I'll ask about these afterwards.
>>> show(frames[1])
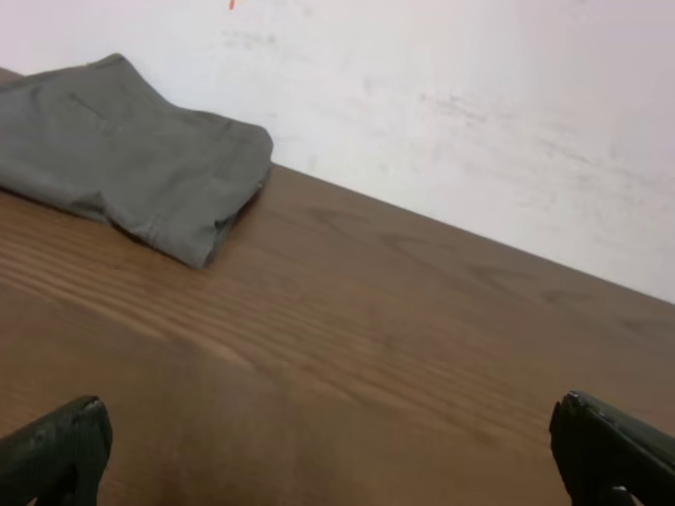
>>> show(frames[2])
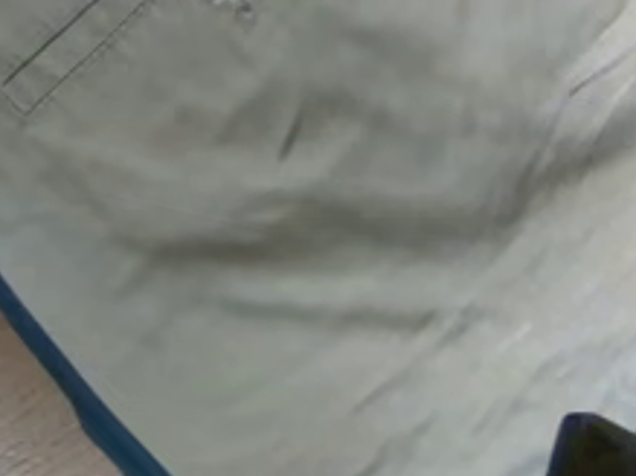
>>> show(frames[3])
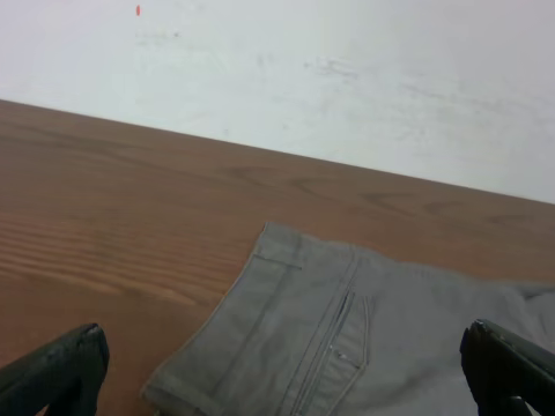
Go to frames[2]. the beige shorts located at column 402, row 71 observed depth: 12 inches.
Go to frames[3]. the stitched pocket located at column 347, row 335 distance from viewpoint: 13 inches.
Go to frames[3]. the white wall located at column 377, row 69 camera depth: 21 inches.
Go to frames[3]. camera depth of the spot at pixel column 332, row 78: 22 inches.
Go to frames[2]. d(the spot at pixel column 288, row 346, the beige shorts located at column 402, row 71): 4 inches.
